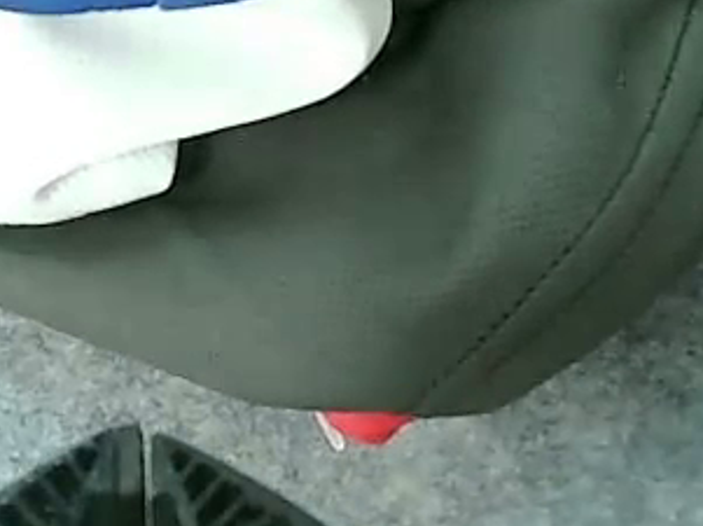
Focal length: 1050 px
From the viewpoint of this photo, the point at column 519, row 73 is 164 millimeters away.
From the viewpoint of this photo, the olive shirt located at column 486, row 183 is 162 millimeters away.
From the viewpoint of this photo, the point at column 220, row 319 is 165 millimeters away.
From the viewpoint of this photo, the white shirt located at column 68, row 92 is 153 millimeters away.
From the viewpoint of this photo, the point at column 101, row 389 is 216 millimeters away.
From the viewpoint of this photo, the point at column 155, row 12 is 150 millimeters away.
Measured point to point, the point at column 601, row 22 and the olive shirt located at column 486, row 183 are 30 millimeters apart.
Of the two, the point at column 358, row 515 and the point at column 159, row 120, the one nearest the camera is the point at column 159, row 120.
